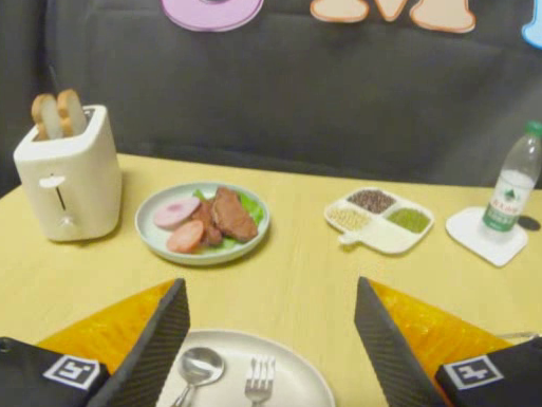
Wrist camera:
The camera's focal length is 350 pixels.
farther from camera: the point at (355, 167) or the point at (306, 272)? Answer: the point at (355, 167)
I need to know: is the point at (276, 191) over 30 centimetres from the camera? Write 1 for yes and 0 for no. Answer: 1
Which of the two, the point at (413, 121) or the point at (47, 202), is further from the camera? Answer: the point at (413, 121)
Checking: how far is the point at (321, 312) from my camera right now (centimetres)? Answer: 40 centimetres
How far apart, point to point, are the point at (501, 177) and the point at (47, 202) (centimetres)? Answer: 69 centimetres
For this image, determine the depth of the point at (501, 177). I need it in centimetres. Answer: 46 centimetres
